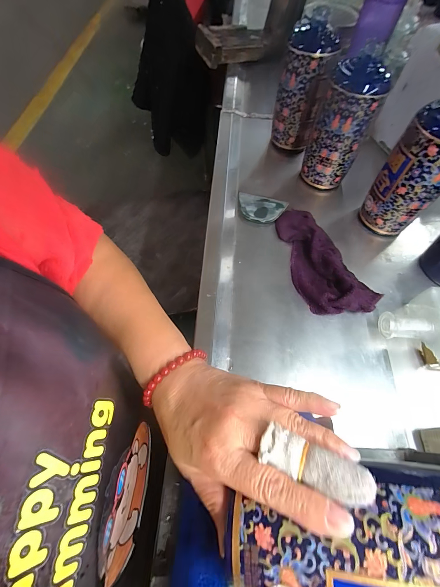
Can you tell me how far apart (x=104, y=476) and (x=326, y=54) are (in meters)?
0.57

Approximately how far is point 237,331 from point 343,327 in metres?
0.14

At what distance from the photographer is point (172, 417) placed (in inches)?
8.26

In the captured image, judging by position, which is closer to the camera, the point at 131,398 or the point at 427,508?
the point at 427,508

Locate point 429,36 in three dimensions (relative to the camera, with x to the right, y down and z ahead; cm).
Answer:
(33.3, -40.7, 41.1)

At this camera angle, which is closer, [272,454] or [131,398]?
[272,454]

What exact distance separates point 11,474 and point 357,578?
0.19 m

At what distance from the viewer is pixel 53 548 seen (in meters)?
0.17

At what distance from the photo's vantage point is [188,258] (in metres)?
1.14

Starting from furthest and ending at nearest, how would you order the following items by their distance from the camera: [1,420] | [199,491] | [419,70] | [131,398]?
[419,70] → [131,398] → [199,491] → [1,420]

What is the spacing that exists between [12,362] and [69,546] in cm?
12.2

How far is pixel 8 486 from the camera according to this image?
151 mm

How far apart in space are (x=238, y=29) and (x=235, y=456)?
96.3cm

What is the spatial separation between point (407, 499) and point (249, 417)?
10.1 cm

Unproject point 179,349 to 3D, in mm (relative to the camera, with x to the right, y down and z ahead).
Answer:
(-36, 50, 247)

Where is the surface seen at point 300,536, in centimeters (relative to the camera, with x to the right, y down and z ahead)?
(4.7, 14.0, 15.9)

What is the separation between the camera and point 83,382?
0.640ft

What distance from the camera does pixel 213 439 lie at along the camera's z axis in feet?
0.60

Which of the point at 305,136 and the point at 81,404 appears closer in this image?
the point at 81,404

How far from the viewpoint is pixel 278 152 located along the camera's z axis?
20.43 inches

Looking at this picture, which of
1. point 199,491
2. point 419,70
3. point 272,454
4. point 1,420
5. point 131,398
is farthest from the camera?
point 419,70

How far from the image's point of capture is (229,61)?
0.65m

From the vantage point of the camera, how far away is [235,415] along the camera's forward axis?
188mm
